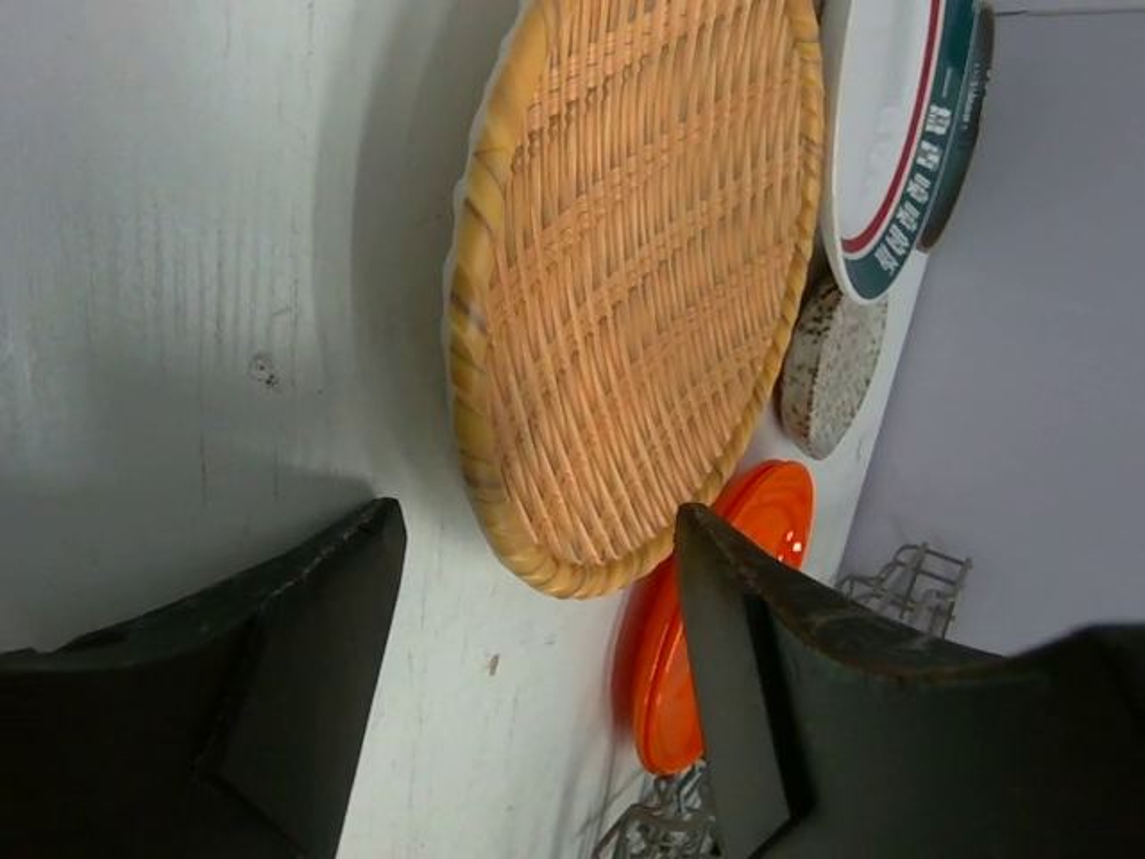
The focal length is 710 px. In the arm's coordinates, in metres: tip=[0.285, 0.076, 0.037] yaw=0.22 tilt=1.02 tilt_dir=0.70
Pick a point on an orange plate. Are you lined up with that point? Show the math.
Orange plate: pixel (770, 501)
Where the gripper would land if lowered vertically: (507, 504)
Offset right in the image: about 0.167 m
Offset up in the image: about -0.086 m
Image right, in the arm's axes = (cos(yaw), sin(yaw)) = (cos(0.22), sin(0.22)) = (0.976, 0.218)
Image up, in the arm's axes = (-sin(yaw), cos(yaw)) = (-0.218, 0.976)
Move = offset right * image right + offset up * image up = 0.167 * (0.976, 0.218) + (-0.086) * (-0.218, 0.976) = (0.182, -0.048) m
New position = tip + move = (0.285, 0.076) + (0.182, -0.048) = (0.467, 0.028) m
Distance to move = sqrt(0.182^2 + (-0.048)^2) = 0.188 m
Lined up (within 0.02 m)? 0.188 >= 0.02, so no
